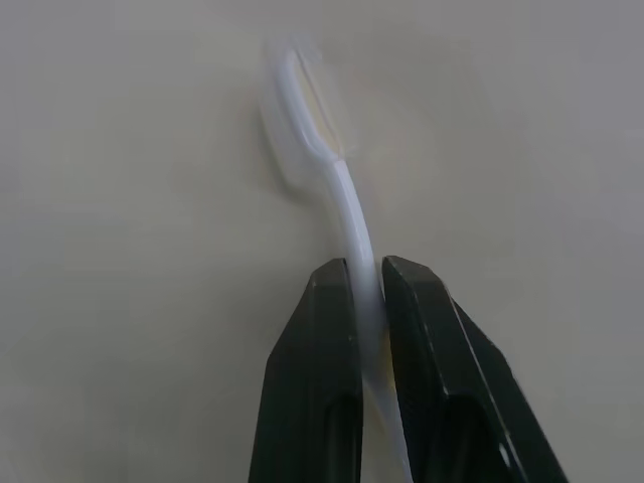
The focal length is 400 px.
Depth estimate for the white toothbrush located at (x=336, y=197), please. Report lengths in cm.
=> Approximately 9.6 centimetres.
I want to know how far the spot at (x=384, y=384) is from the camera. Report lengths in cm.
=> Somewhere near 8.8 centimetres.
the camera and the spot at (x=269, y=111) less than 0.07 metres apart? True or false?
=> false
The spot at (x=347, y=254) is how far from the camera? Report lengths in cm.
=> 9.2 centimetres, roughly.
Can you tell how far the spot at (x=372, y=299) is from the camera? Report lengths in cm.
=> About 8.7 centimetres.
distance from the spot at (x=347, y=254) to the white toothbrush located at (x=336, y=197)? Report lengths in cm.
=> Around 1.4 centimetres, point to point.
